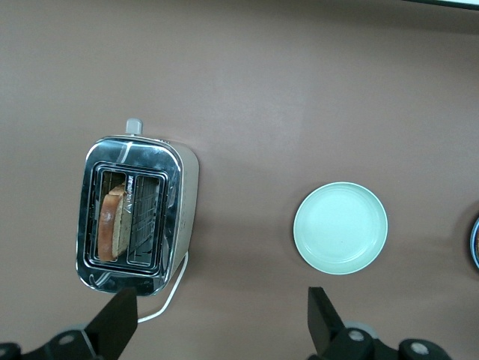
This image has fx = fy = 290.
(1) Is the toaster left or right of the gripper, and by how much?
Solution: left: 14.6 centimetres
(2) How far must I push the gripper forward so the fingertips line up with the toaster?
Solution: 30.0 centimetres
